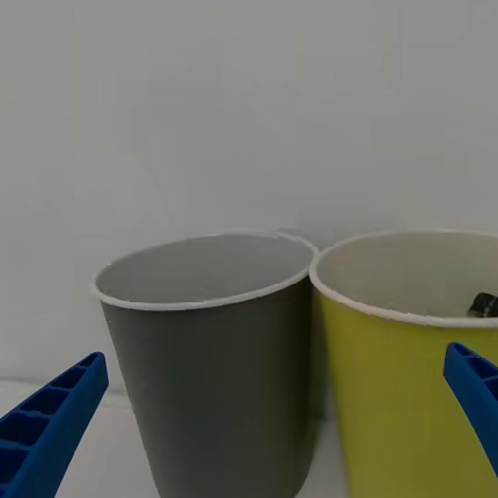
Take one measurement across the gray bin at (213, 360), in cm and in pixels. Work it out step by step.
Physical size ~ 16.2 cm
Edge pixels: (125, 382), (308, 382)
Size in pixels = 308 - 125 = 183 px
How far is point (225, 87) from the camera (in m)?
0.466
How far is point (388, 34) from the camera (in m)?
0.407
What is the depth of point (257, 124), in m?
0.465
